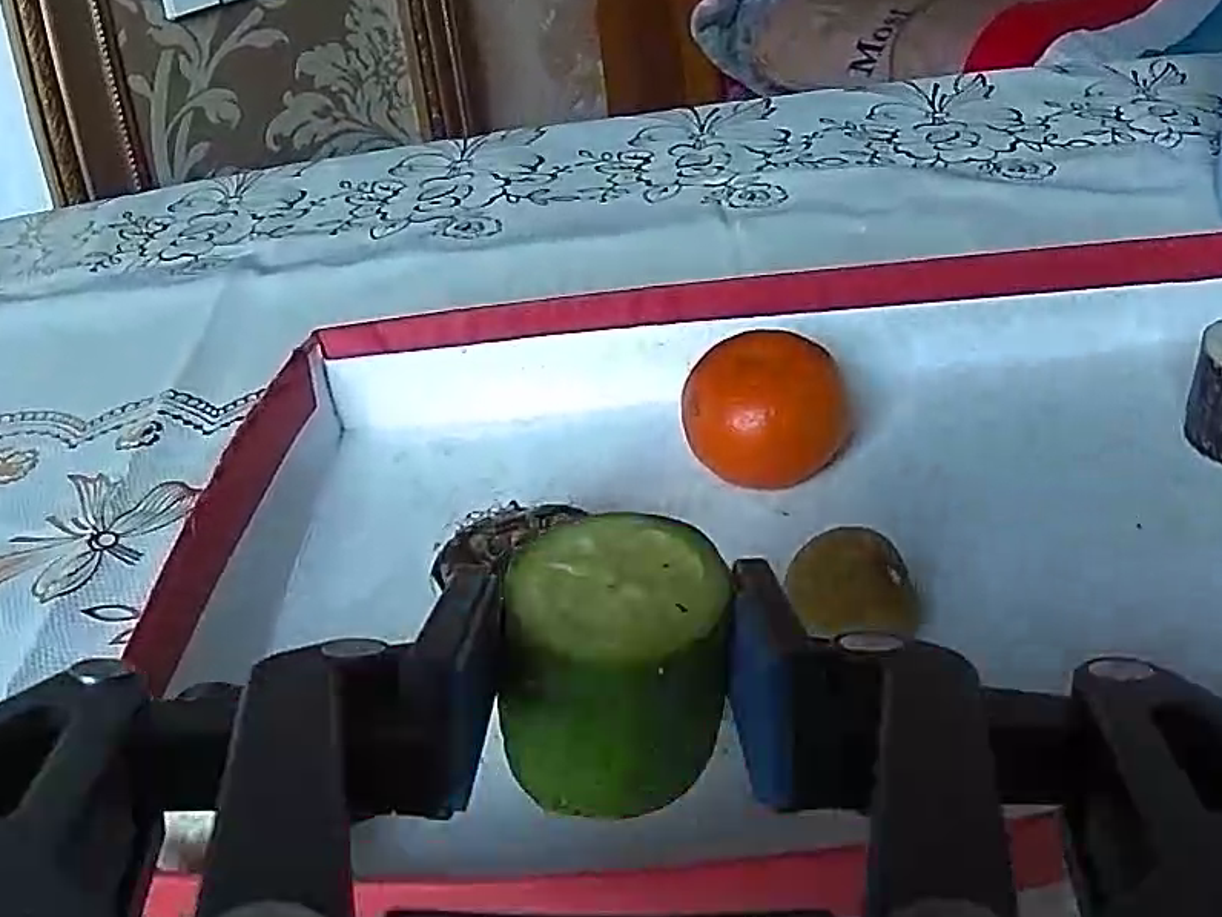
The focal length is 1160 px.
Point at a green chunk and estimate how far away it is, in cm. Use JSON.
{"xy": [617, 664], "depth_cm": 13.1}
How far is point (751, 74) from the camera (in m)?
1.155
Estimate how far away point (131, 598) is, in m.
0.286
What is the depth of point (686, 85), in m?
1.218
